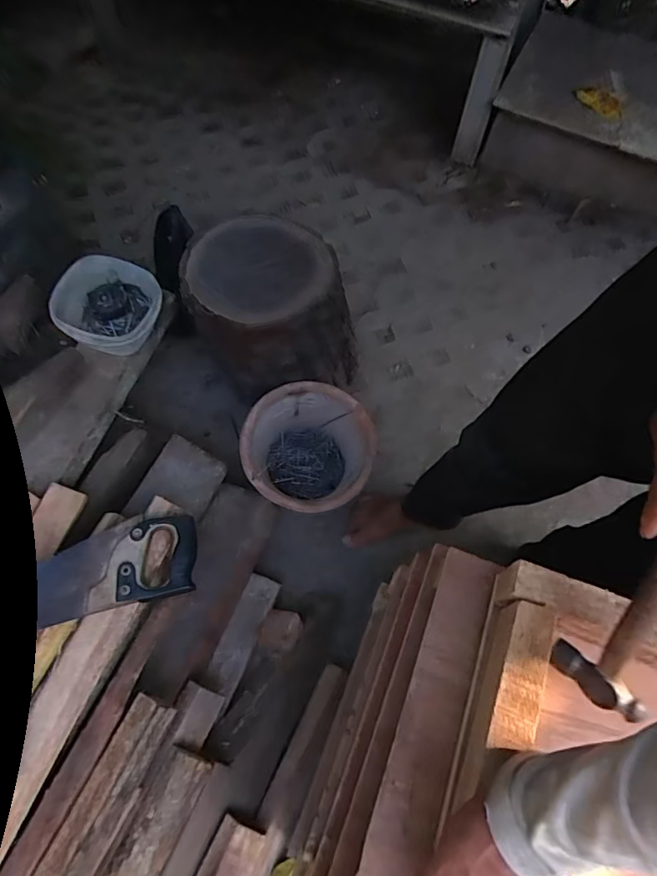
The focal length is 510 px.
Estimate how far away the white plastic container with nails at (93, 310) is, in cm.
90.1
